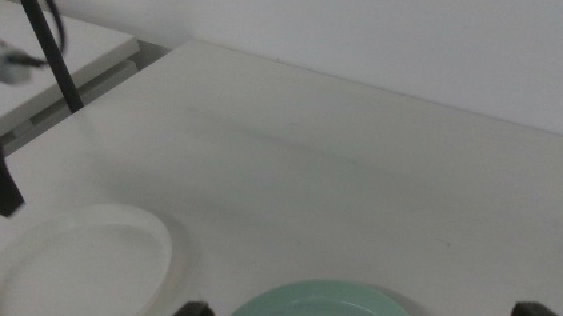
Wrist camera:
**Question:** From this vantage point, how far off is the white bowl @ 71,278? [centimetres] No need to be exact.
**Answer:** approx. 61 centimetres

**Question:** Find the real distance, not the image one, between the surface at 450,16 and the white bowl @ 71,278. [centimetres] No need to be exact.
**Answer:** approx. 49 centimetres

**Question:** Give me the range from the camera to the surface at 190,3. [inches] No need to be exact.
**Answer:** approx. 37 inches

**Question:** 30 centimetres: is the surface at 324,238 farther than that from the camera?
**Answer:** yes

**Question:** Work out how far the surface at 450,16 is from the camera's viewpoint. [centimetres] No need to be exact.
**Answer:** approx. 67 centimetres

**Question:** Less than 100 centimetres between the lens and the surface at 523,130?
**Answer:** yes

